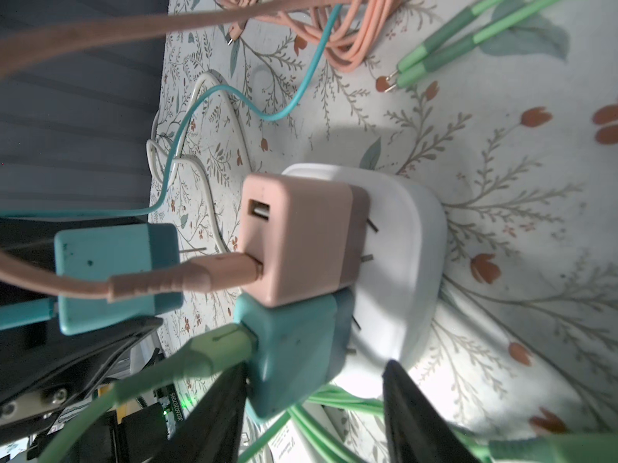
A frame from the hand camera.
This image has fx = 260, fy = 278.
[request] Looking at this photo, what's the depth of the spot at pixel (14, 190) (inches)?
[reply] 16.1 in
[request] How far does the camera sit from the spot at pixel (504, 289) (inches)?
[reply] 3.9 in
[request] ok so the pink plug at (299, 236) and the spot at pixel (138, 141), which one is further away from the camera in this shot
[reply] The spot at pixel (138, 141)
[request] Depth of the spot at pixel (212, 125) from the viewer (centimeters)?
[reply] 28.6 cm
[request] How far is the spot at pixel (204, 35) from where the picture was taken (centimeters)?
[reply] 29.2 cm
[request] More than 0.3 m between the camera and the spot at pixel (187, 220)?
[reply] Yes
